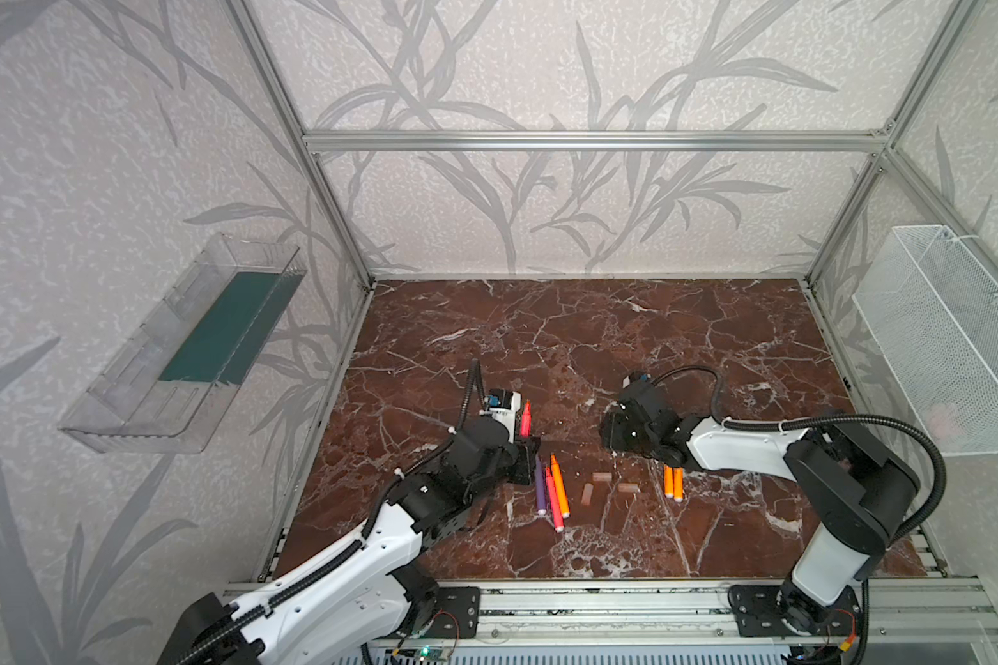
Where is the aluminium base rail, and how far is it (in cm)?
(573, 613), 76.6 cm
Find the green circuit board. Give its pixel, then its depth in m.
(423, 659), 0.719 m
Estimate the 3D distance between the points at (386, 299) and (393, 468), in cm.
46.3
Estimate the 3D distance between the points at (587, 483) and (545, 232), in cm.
61.0
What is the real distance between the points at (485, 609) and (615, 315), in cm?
67.1
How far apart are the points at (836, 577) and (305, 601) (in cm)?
60.3
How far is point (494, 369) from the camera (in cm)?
106.0
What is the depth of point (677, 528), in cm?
84.2
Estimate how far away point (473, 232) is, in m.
1.175
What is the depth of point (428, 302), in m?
1.194
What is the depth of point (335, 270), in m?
1.142
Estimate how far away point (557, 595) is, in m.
0.783
